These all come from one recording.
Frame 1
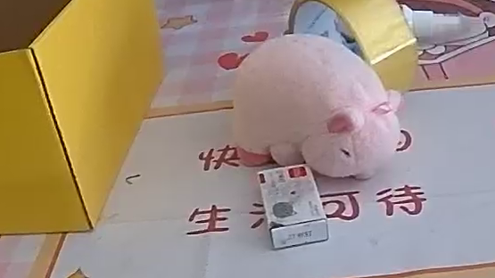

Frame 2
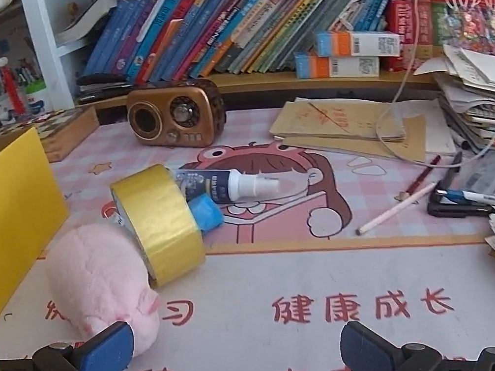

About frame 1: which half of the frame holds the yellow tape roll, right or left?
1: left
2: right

2

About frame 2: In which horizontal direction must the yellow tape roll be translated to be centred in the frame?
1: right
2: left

1

